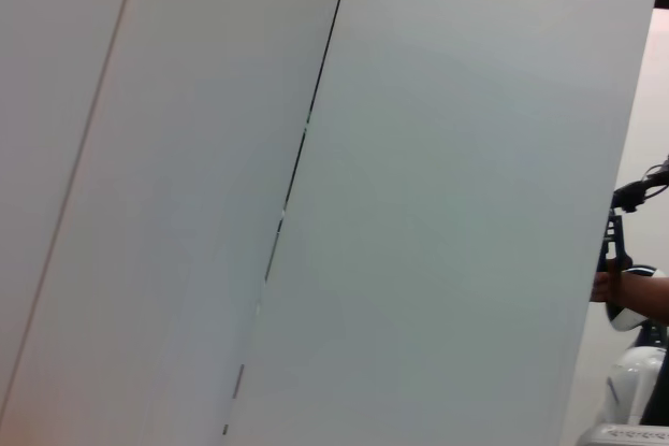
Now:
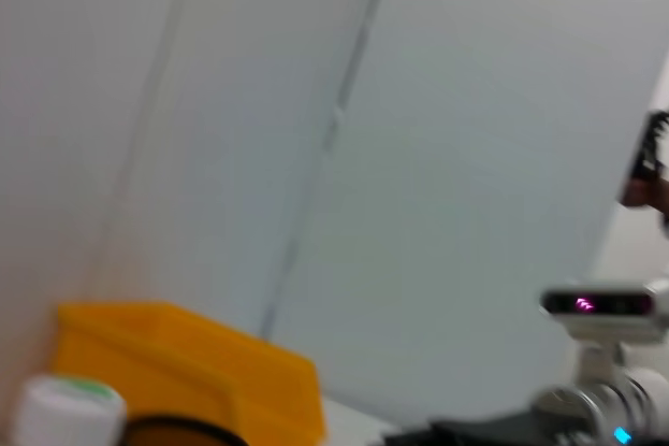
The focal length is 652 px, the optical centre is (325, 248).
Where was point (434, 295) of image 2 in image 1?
[424, 445]
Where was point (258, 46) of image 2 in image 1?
[218, 190]
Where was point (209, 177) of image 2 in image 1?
[166, 336]
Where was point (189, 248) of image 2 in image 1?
[143, 419]
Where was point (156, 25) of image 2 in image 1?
[101, 178]
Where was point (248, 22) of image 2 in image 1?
[206, 165]
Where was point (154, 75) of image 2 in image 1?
[99, 233]
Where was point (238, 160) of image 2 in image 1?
[199, 311]
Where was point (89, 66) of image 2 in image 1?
[20, 231]
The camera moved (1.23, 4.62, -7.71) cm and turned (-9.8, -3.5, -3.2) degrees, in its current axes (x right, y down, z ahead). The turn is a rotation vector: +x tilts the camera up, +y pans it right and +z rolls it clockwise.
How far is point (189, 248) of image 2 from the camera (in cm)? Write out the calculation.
Match in image 1: (143, 419)
Lens distortion: small
Corrected for the turn = (143, 419) rotated by (9.8, 3.5, 3.2) degrees = (184, 293)
Parallax in y = 293 − 248 = 45 px
Pixels from centre = 293 − 248 = 45 px
Depth = (focal length × move down − pixels from centre × move ahead) ÷ parallax = (652 × 4.62 − 45 × (-7.71)) ÷ 45 = (3012.24 − (-346.95)) ÷ 45 = 3359.19 ÷ 45 = 74.6 cm
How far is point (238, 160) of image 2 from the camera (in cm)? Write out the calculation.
Match in image 1: (199, 311)
Lens distortion: small
Corrected for the turn = (199, 311) rotated by (9.8, 3.5, 3.2) degrees = (240, 193)
Parallax in y = 193 − 160 = 33 px
Pixels from centre = 193 − 248 = -55 px
Depth = (focal length × move down − pixels from centre × move ahead) ÷ parallax = (652 × 4.62 − (-55) × (-7.71)) ÷ 33 = (3012.24 − 424.05) ÷ 33 = 2588.19 ÷ 33 = 78.4 cm
